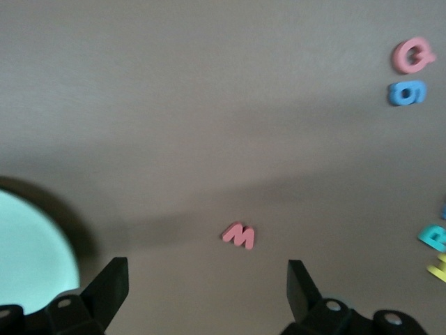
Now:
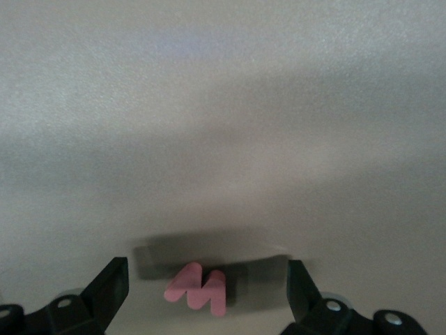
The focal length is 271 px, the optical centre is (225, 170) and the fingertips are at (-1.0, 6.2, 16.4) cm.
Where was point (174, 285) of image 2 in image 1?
[228, 232]
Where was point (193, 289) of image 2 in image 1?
[238, 234]
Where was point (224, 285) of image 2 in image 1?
[254, 232]
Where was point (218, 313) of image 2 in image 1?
[249, 248]
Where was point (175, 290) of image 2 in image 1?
[228, 235]
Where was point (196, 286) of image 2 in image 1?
[239, 233]
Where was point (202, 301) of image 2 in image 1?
[241, 241]
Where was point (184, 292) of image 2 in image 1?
[233, 236]
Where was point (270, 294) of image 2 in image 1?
[274, 240]
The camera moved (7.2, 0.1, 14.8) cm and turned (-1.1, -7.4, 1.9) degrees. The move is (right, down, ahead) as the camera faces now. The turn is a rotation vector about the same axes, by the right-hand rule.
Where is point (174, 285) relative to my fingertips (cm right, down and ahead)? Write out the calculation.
In image 1: (228, 232)
Lens distortion: small
Without the rotation = (228, 232) rotated by (1.1, 7.4, -1.9) degrees = (265, 226)
Parallax in x = 265 − 174 = 91 px
Pixels from centre = 265 − 225 = 40 px
Depth = (focal length × move right − pixels from centre × move ahead) ÷ parallax = (271 × 7.2 − 40 × 14.8) ÷ 91 = (1951.2 − 592) ÷ 91 = 1359.2 ÷ 91 = 14.9 cm
Right of the camera = (x − centre x) × depth ÷ focal length = (174 − 225) × 14.9 ÷ 271 = -2.8 cm
Down from the camera = (y − centre y) × depth ÷ focal length = (285 − 170) × 14.9 ÷ 271 = 6.3 cm
Offset = (right, down, depth) − fingertips = (-2.8, 6.3, 14.9) − (-1.0, 6.2, 16.4) = (-1.8, 0.1, -1.5) cm
Would the fingertips close on that exact spot? yes
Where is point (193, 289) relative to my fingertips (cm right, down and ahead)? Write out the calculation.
In image 1: (238, 234)
Lens distortion: small
Without the rotation = (238, 234) rotated by (1.1, 7.4, -1.9) degrees = (275, 228)
Parallax in x = 275 − 193 = 82 px
Pixels from centre = 275 − 225 = 50 px
Depth = (focal length × move right − pixels from centre × move ahead) ÷ parallax = (271 × 7.2 − 50 × 14.8) ÷ 82 = (1951.2 − 740) ÷ 82 = 1211.2 ÷ 82 = 14.8 cm
Right of the camera = (x − centre x) × depth ÷ focal length = (193 − 225) × 14.8 ÷ 271 = -1.7 cm
Down from the camera = (y − centre y) × depth ÷ focal length = (289 − 170) × 14.8 ÷ 271 = 6.5 cm
Offset = (right, down, depth) − fingertips = (-1.7, 6.5, 14.8) − (-1.0, 6.2, 16.4) = (-0.7, 0.3, -1.6) cm
Would the fingertips close on that exact spot? yes
